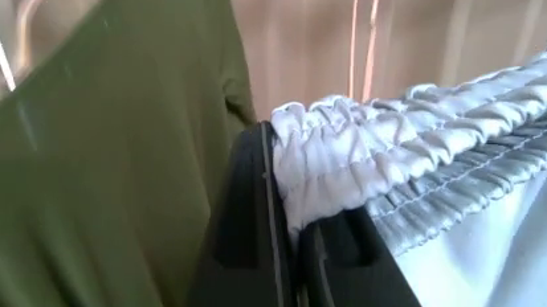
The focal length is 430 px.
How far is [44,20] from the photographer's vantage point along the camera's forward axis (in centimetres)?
59.2

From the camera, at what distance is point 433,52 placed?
2.625 ft

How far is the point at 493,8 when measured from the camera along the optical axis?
2.567 ft

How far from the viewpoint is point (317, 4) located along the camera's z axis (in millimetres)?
697

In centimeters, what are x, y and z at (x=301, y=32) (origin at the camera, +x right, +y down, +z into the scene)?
(4.3, -19.9, 71.4)

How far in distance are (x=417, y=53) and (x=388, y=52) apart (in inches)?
2.29

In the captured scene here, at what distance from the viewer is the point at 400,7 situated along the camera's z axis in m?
0.737

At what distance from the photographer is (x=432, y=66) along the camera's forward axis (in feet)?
2.679

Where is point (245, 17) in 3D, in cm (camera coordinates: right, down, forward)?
(-4.6, -21.6, 68.4)

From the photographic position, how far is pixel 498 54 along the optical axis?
2.747ft

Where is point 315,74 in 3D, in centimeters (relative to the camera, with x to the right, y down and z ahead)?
(7.1, -13.8, 76.0)

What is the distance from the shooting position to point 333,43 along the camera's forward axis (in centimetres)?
73.8

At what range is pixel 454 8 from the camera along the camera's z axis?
2.506 ft
